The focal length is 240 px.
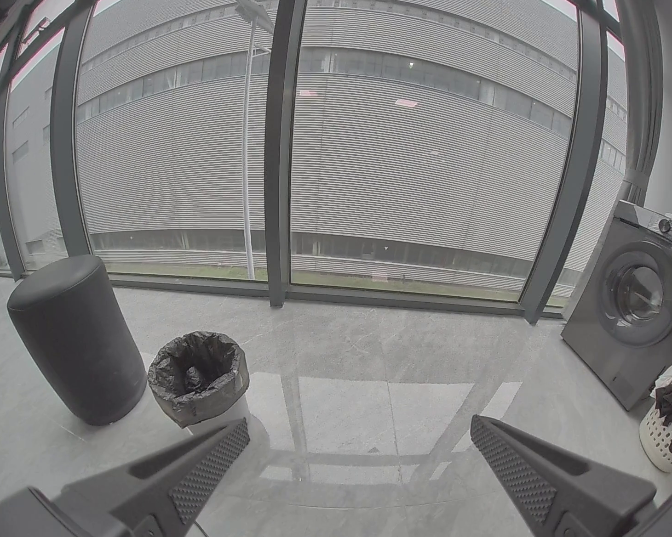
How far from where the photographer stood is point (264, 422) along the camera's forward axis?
1.971ft

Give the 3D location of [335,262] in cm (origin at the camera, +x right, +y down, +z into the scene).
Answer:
(-0.2, -3.3, 120.3)

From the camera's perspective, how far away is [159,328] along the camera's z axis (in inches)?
37.08

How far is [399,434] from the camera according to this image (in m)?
0.577

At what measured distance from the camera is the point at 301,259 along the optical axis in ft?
3.956

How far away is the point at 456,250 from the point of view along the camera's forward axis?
1.141 meters

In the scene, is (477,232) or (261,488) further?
(477,232)

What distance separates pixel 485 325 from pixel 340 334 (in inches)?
31.12

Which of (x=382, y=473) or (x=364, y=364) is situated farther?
(x=364, y=364)

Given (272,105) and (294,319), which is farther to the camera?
(294,319)

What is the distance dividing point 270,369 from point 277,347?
0.114 m

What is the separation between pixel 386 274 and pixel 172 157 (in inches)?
49.69

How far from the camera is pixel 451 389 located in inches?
28.76

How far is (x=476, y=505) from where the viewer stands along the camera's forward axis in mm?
357

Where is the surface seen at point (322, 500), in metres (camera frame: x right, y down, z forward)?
(-0.044, 0.537, 0.402)

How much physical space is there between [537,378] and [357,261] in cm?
101.8

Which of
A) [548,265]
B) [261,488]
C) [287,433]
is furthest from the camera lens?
[548,265]

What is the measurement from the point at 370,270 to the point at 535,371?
3.086 feet

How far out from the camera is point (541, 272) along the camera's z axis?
1.093 meters

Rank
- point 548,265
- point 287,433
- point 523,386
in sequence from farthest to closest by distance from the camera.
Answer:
point 548,265 → point 523,386 → point 287,433

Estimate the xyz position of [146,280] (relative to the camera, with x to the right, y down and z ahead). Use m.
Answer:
(-1.168, 0.038, 1.253)

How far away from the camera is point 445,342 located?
0.964 m

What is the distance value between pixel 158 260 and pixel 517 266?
2.113 m
